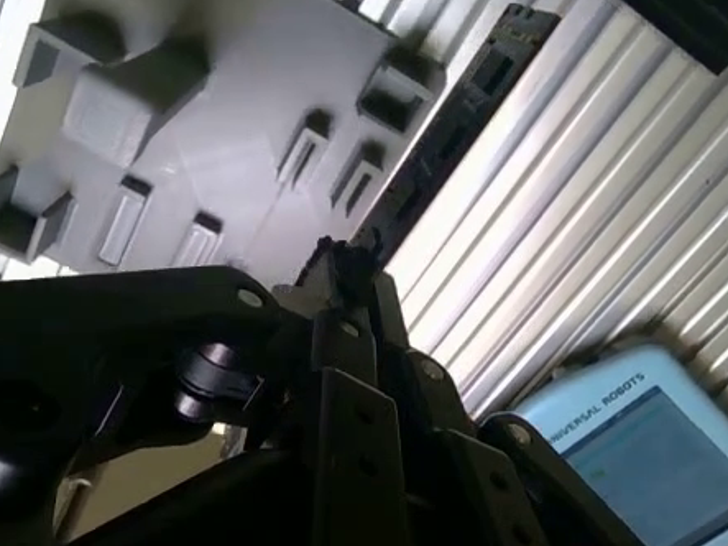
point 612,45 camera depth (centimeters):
36.9
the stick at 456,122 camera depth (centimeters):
14.6
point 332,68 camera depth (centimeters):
36.3
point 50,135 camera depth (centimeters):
37.0
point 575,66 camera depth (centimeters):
37.4
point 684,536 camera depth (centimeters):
49.9
